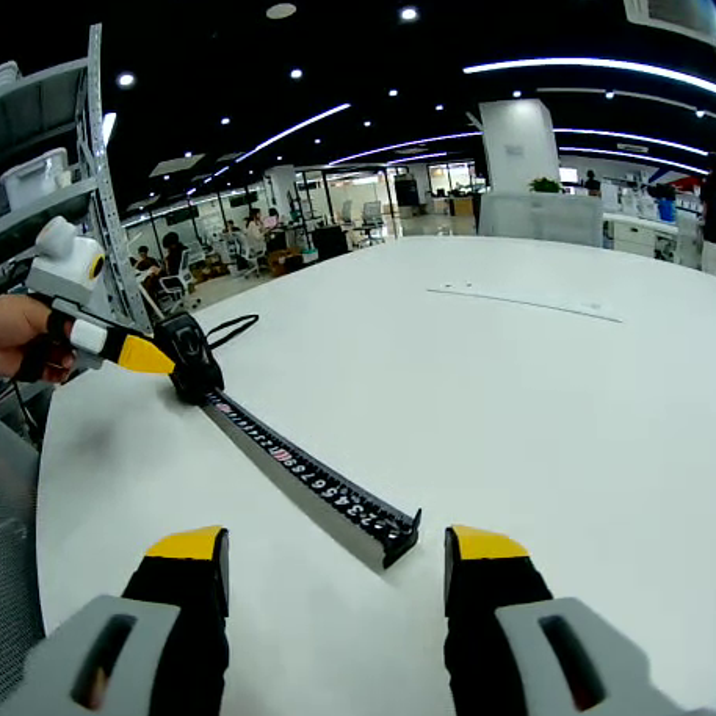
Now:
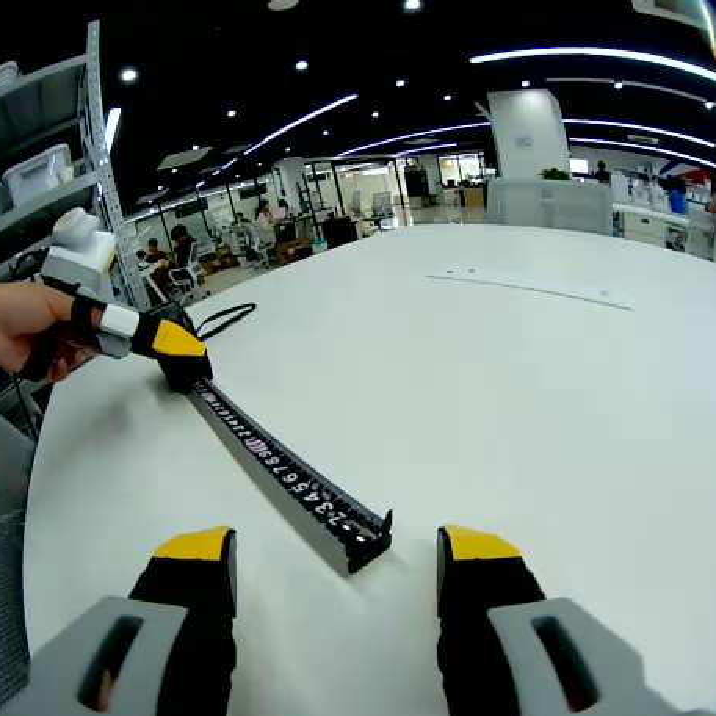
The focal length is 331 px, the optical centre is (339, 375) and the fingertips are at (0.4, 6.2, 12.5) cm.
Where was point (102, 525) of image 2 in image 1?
[122, 535]
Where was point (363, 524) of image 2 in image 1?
[394, 523]
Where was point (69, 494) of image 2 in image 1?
[81, 504]
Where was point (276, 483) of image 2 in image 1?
[306, 489]
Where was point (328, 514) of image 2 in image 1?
[359, 516]
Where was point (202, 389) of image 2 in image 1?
[216, 399]
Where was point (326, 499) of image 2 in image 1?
[356, 502]
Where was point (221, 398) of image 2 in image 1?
[237, 409]
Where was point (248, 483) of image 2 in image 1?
[274, 490]
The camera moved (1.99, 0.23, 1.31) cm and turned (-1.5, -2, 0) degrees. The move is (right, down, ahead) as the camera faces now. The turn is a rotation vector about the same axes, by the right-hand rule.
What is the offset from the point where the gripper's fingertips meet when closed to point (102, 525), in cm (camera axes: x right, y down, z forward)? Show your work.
Same point in image 1: (122, 535)
Lens distortion: too large to triangulate
Estimated depth ~ 16.0 cm
Right of the camera ~ -15.6 cm
Down from the camera ~ 9.9 cm
From the fingertips = (right, down, depth) - fingertips = (-15.6, 9.9, 16.0) - (0.4, 6.2, 12.5) = (-16.0, 3.7, 3.5) cm
Would closing now pinch that exact spot? no
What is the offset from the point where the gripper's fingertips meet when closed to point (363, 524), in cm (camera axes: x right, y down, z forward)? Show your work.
Same point in image 1: (394, 523)
Lens distortion: small
Without the rotation = (394, 523) rotated by (1.5, 2, 0) degrees = (405, 514)
Disparity in x = 405 - 363 = 42 px
Pixels from centre = 405 - 339 = 66 px
Depth = (focal length * move right - pixels from centre * move ahead) / disparity = (331 * 1.99 - 66 * 1.31) / 42 = (658.69 - 86.46) / 42 = 572.23 / 42 = 13.6 cm
Right of the camera ~ 1.1 cm
Down from the camera ~ 6.6 cm
From the fingertips = (right, down, depth) - fingertips = (1.1, 6.6, 13.6) - (0.4, 6.2, 12.5) = (0.7, 0.4, 1.1) cm
Would closing now pinch that exact spot? maybe
